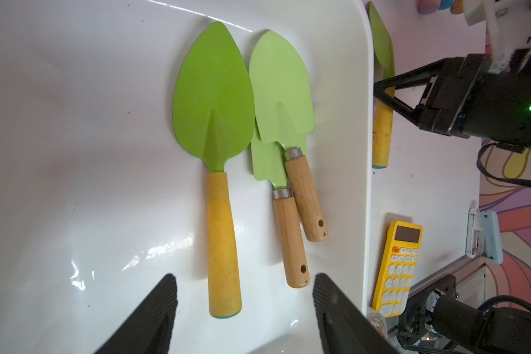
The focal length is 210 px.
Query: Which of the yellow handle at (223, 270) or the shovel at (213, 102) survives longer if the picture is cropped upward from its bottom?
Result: the shovel
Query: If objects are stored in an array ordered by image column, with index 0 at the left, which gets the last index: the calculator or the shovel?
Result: the calculator
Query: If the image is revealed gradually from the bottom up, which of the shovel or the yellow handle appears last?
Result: the shovel
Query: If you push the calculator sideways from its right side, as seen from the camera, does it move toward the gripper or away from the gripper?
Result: toward the gripper
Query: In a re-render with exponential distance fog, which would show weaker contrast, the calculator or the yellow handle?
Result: the calculator
